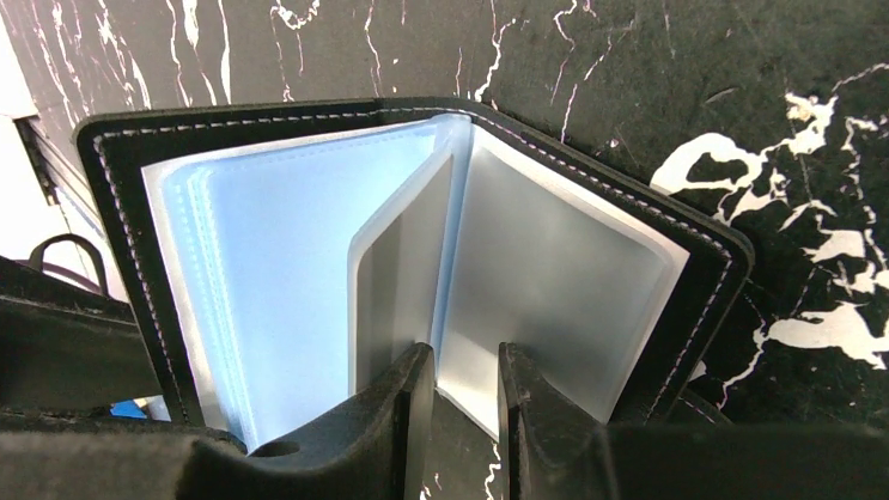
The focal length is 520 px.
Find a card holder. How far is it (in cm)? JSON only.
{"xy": [342, 230], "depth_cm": 12.2}
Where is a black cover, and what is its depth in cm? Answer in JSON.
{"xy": [132, 140], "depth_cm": 9.6}
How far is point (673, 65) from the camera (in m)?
0.096
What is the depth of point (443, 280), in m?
0.151
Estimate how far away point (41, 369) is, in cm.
13.3
